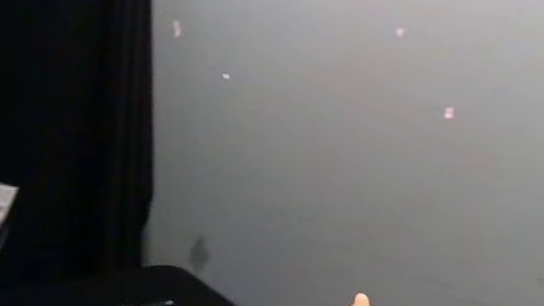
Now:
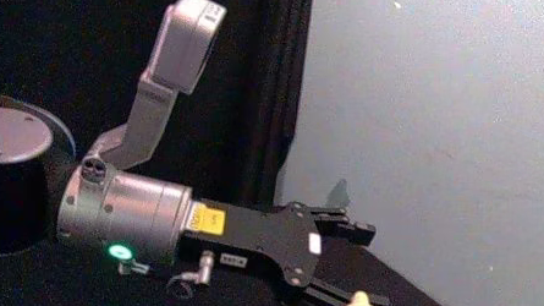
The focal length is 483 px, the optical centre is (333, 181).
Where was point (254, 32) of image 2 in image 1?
[98, 99]
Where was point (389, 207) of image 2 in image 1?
[242, 260]
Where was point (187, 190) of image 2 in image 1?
out of view
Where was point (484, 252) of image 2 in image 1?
[318, 297]
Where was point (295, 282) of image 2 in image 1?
out of view
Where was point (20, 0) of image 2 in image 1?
out of view
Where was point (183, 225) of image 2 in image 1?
out of view
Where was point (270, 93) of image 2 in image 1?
[123, 157]
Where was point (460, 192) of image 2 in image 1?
[294, 246]
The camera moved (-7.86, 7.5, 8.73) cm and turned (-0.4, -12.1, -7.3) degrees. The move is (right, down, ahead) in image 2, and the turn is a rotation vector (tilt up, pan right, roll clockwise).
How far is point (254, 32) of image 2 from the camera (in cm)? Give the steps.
Match in image 1: (98, 99)
Lens distortion: small
With the camera's turn undone = (98, 99) rotated by (0.4, 12.1, 7.3) degrees = (225, 81)
Shift in y = 81 − 32 = 49 px
Pixels from centre = 81 − 181 = -100 px
Depth = (focal length × move down − pixels from centre × move ahead) / shift = (483 × 7.5 − (-100) × 8.73) / 49 = (3622.5 − (-873)) / 49 = 4495.5 / 49 = 91.7 cm
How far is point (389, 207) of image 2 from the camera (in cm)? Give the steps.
Match in image 1: (242, 260)
Lens distortion: small
With the camera's turn undone = (242, 260) rotated by (0.4, 12.1, 7.3) degrees = (336, 250)
Shift in x = 336 − 389 = -53 px
Pixels from centre = 336 − 333 = 3 px
Depth = (focal length × move right − pixels from centre × move ahead) / shift = (483 × (-7.86) − 3 × 8.73) / (-53) = (-3796.38 − 26.19) / (-53) = -3822.57 / (-53) = 72.1 cm
